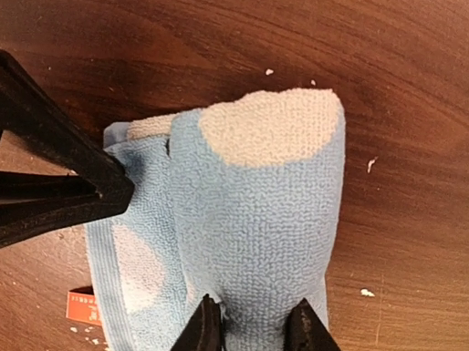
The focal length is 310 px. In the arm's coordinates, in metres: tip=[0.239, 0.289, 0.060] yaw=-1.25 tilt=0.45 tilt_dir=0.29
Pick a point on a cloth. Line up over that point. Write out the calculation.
Cloth: pixel (229, 220)
Going straight down, the gripper lands at: (254, 311)
Offset right in the image ≈ -0.006 m
Offset up in the image ≈ 0.034 m
Image right, in the arm's axes = (cos(yaw), sin(yaw)) = (cos(-1.25), sin(-1.25)) = (0.315, -0.949)
Image up, in the arm's axes = (-sin(yaw), cos(yaw)) = (0.949, 0.315)
Move = offset right × image right + offset up × image up = -0.006 × (0.315, -0.949) + 0.034 × (0.949, 0.315) = (0.030, 0.016) m
New position = tip + move = (0.239, 0.289) + (0.030, 0.016) = (0.269, 0.305) m
Distance to move = √(0.030² + 0.016²) = 0.034 m
Lined up already (within 0.02 m)? 0.034 ≥ 0.02, so no
